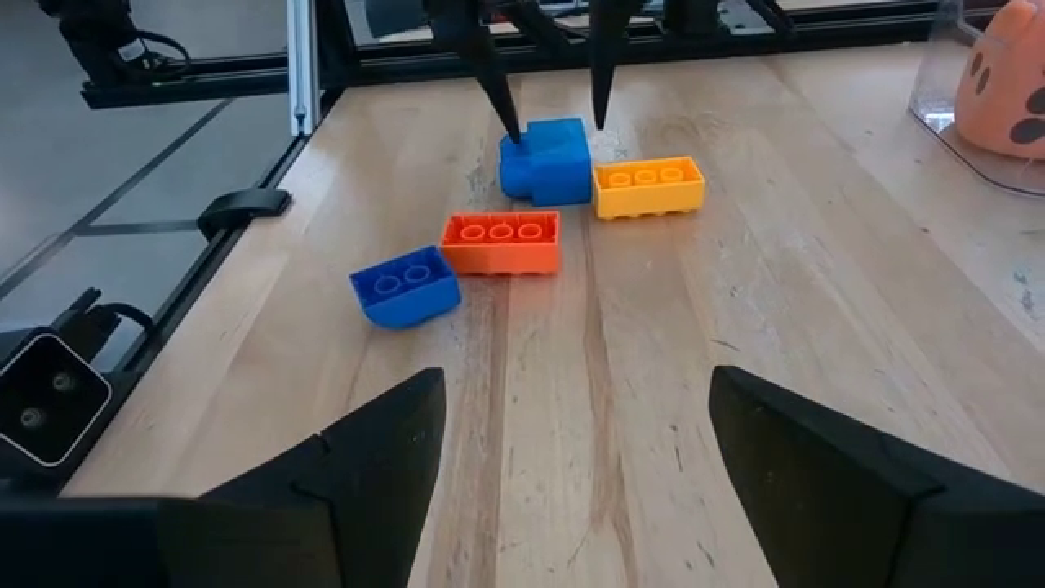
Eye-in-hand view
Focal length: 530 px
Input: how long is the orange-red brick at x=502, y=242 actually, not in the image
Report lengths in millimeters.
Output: 65
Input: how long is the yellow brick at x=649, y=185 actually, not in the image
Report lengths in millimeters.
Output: 65
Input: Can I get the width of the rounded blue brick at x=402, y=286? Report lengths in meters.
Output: 0.049
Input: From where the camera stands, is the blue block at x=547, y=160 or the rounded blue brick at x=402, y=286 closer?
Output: rounded blue brick
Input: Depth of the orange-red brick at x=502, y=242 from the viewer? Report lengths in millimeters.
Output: 288
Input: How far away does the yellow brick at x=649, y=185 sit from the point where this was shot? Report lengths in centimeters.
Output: 32.1
